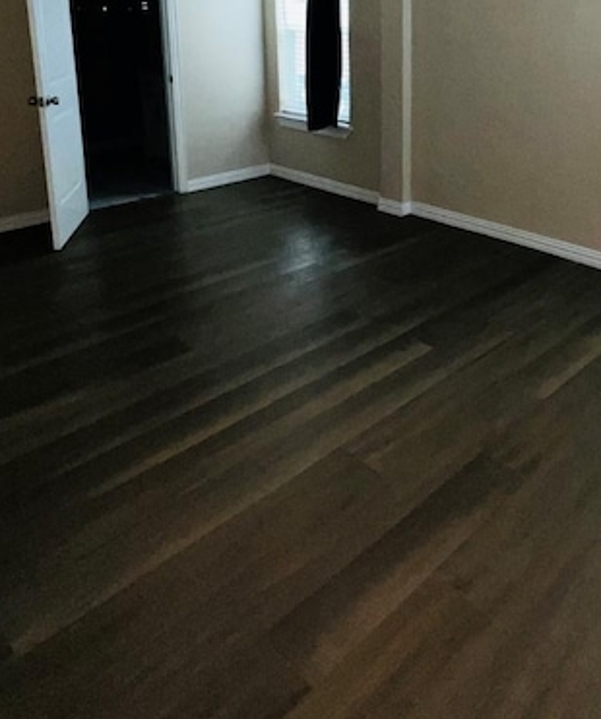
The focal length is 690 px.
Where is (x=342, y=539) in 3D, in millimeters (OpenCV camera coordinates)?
(142, 507, 2171)

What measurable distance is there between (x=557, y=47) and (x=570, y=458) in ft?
8.25

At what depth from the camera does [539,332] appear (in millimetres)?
3193

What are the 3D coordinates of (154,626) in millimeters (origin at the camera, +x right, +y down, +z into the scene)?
(-343, 643, 1980)

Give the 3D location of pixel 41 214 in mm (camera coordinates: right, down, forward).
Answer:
(-1828, -1098, 5216)

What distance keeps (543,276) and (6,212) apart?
368cm

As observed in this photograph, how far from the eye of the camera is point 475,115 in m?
4.21

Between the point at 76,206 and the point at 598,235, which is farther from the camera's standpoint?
the point at 76,206

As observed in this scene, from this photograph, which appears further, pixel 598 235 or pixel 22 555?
pixel 598 235

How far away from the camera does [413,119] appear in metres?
4.65

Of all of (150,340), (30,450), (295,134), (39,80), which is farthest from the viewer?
(295,134)

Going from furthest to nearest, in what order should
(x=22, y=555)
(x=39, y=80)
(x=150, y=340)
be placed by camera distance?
1. (x=39, y=80)
2. (x=150, y=340)
3. (x=22, y=555)

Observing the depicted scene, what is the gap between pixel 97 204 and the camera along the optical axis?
554 centimetres

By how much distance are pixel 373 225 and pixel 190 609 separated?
3.26 metres

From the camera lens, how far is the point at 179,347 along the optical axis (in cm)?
332

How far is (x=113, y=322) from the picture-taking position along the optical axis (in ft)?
11.8

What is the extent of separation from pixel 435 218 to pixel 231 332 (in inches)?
81.4

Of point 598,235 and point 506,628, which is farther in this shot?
point 598,235

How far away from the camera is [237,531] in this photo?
225 centimetres

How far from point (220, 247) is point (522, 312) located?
6.74 feet

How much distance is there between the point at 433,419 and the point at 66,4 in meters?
3.96

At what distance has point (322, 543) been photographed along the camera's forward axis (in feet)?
7.11

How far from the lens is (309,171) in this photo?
580cm
